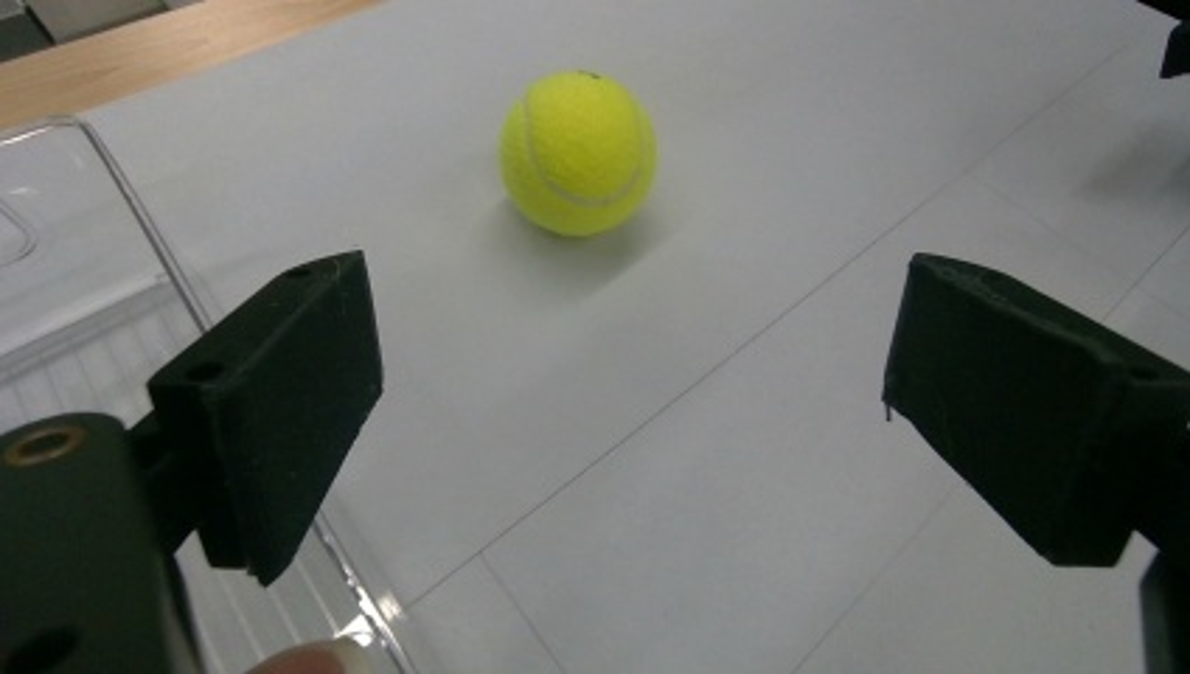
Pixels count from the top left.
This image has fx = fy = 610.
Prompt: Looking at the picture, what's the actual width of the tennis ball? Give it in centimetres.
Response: 6.2

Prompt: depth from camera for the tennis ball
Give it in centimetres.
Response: 22.7

